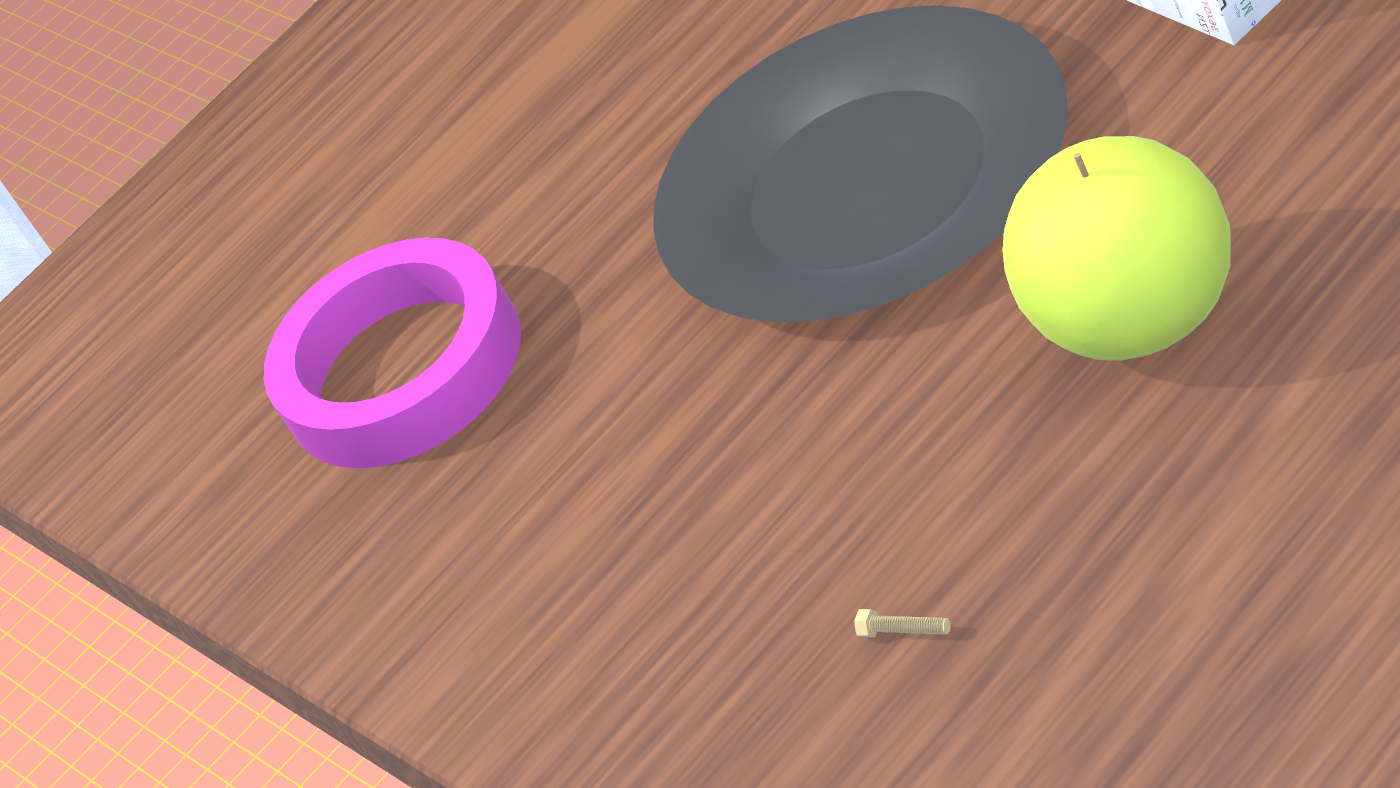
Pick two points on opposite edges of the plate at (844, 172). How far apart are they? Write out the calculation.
Physical size ≈ 17.4 cm
Endpoints: (668, 270), (1052, 57)
Apparent size = sqrt((1052 - 668)^2 + (270 - 57)^2) = 439 px
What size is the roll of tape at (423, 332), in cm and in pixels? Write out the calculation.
Physical size ≈ 10.2 cm
Endpoints: (285, 421), (500, 284)
Apparent size = sqrt((500 - 285)^2 + (421 - 284)^2) = 255 px
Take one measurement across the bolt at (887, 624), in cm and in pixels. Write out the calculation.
Physical size ≈ 3.4 cm
Endpoints: (854, 621), (948, 632)
Apparent size = sqrt((948 - 854)^2 + (632 - 621)^2) = 95 px
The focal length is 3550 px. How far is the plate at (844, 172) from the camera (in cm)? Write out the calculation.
Depth = focal length * physical size / apparent size = 3550 * 17.4 / 439 = 140.7 cm
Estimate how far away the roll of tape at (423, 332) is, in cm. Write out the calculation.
Depth = focal length * physical size / apparent size = 3550 * 10.2 / 255 = 142.0 cm
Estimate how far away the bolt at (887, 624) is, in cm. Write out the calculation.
Depth = focal length * physical size / apparent size = 3550 * 3.4 / 95 = 127.1 cm
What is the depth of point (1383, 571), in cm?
118.5
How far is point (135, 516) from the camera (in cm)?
145.3
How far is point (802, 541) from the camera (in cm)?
129.8
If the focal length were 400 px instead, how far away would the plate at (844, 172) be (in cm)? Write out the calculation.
Depth = focal length * physical size / apparent size = 400 * 17.4 / 439 = 15.9 cm
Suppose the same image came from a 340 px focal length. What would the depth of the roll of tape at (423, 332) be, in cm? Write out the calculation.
Depth = focal length * physical size / apparent size = 340 * 10.2 / 255 = 13.6 cm
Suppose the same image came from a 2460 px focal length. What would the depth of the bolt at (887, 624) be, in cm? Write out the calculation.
Depth = focal length * physical size / apparent size = 2460 * 3.4 / 95 = 88.0 cm
